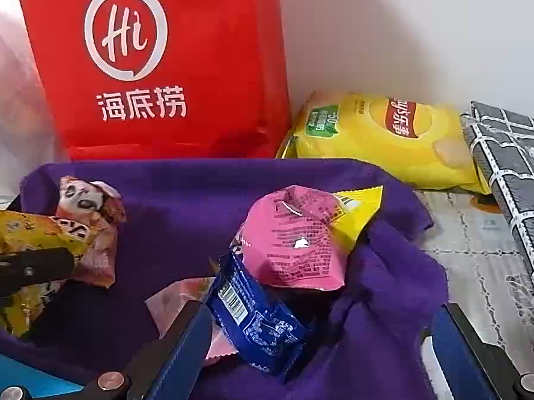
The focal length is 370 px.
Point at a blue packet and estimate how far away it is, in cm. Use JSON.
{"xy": [254, 318], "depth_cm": 16.9}
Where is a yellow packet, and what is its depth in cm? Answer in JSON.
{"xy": [14, 236], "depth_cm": 15.9}
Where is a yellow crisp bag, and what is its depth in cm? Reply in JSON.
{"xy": [387, 139], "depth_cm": 31.3}
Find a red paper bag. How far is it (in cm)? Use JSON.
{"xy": [160, 30], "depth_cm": 23.6}
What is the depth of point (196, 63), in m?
0.252
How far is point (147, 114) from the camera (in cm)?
28.4
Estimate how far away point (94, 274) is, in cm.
22.6
